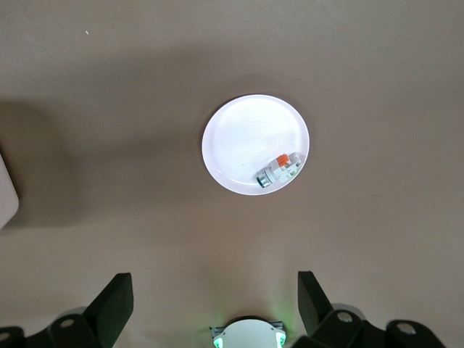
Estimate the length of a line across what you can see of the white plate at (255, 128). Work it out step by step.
Real span ≈ 18.5 cm
Edges: (202, 144), (309, 144)
Span in the image = 309 − 202 = 107 px
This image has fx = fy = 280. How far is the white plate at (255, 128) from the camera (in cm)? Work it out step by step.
Depth = focal length × real span / span in the image = 280 × 18.5 / 107 = 48.4 cm
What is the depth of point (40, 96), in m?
0.455
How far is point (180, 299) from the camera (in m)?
0.677
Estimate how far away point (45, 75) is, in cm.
44.1
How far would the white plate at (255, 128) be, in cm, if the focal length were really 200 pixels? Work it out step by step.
Depth = focal length × real span / span in the image = 200 × 18.5 / 107 = 34.6 cm
